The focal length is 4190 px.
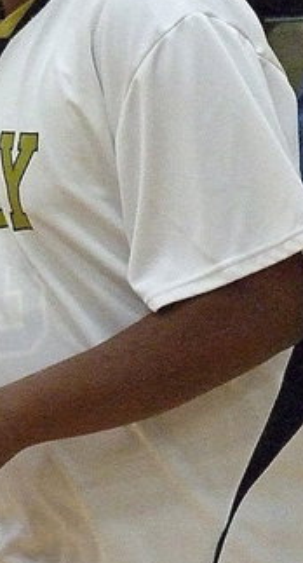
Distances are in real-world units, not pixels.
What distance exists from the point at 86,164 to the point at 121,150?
0.10 m

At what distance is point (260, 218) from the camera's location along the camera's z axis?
3570 millimetres

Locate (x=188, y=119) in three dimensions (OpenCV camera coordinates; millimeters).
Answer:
(32, -137, 3548)

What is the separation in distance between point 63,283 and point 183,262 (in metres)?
0.24

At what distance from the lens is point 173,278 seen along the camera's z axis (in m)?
3.56

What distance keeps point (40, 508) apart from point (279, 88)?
44 cm

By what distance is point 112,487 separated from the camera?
376cm

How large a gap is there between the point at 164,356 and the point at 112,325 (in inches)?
7.8

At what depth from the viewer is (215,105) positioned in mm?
3558

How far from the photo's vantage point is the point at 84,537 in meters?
3.79

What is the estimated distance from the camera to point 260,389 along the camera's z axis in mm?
3746

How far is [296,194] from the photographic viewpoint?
11.9 feet

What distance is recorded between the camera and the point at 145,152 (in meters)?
3.57

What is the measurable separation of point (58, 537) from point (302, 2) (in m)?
8.32

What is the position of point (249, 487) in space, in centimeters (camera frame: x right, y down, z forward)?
(9, 18, 373)

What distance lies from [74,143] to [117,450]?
0.28m

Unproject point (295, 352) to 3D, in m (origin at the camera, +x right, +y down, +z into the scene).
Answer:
(0.13, 0.06, 3.79)

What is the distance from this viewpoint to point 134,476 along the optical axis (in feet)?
12.3
